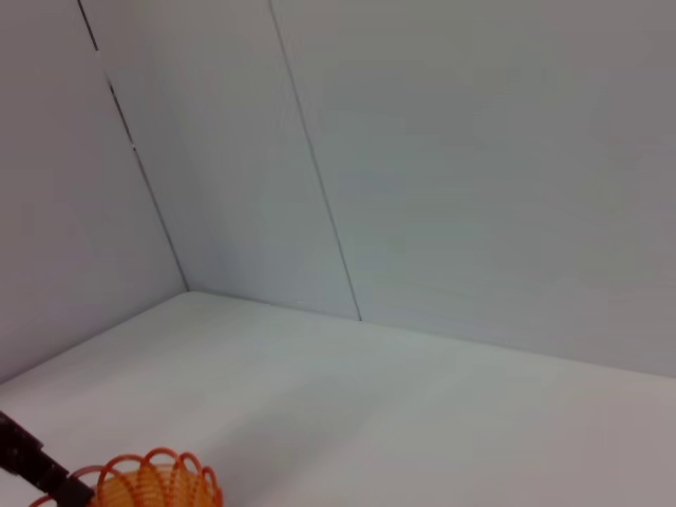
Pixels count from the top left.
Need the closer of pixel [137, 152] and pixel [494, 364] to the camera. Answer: Pixel [494, 364]
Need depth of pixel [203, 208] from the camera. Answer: 83.0 centimeters
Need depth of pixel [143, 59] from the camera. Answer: 79.4 centimeters
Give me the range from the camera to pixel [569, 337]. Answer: 49.9 centimeters
